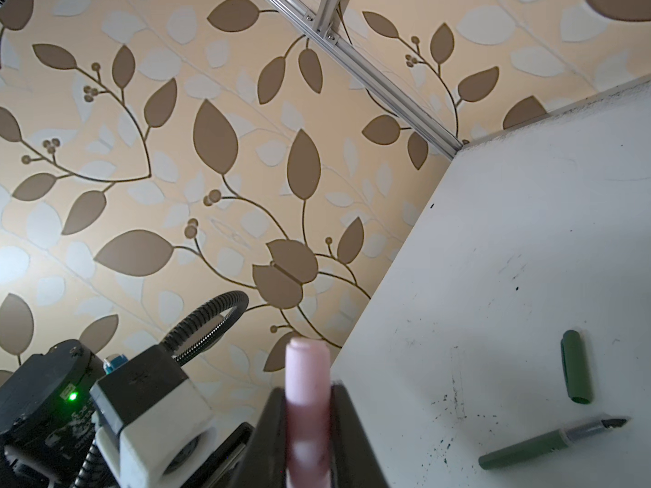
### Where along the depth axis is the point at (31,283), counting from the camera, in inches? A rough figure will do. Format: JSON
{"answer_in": 24}

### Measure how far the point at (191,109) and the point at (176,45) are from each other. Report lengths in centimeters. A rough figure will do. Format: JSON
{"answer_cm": 13}

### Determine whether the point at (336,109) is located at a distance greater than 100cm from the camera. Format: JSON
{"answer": false}

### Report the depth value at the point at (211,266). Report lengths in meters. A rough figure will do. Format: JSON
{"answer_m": 0.68}

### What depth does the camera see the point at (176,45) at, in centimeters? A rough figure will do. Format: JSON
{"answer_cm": 64}

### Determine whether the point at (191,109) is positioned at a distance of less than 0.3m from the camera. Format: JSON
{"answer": false}

